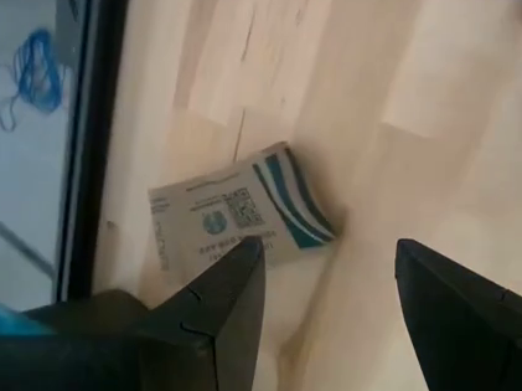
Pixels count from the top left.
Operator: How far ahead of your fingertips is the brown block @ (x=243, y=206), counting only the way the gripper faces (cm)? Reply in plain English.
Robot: To be level with the brown block @ (x=243, y=206), the gripper must still advance 10.1 cm.
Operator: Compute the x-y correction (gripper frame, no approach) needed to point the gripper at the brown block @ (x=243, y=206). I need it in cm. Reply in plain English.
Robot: The in-plane displacement from the gripper axis to the brown block @ (x=243, y=206) amounts to 4.0 cm left and 2.5 cm down.
